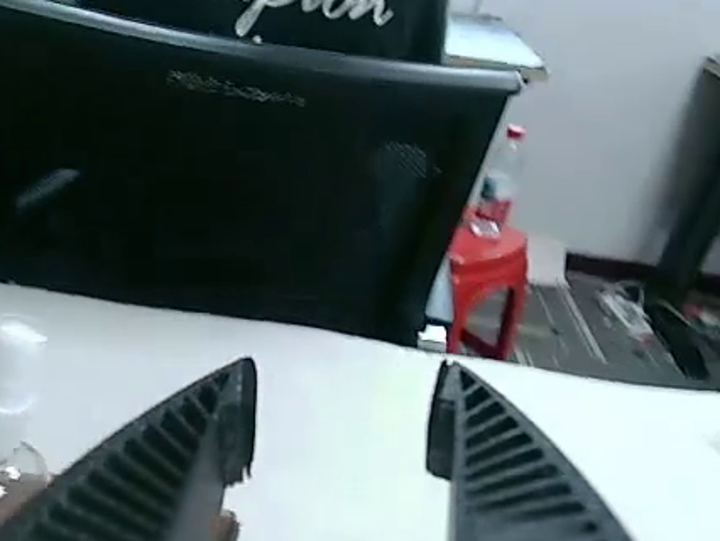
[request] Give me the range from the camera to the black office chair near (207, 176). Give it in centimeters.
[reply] 59 centimeters.
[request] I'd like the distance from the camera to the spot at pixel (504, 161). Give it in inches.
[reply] 56 inches.
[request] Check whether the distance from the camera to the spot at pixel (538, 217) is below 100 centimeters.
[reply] No.
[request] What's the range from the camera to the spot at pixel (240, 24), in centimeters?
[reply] 82 centimeters.
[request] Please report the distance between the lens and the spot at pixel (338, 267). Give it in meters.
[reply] 0.68 meters.
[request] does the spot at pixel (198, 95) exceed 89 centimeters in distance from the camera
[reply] No.
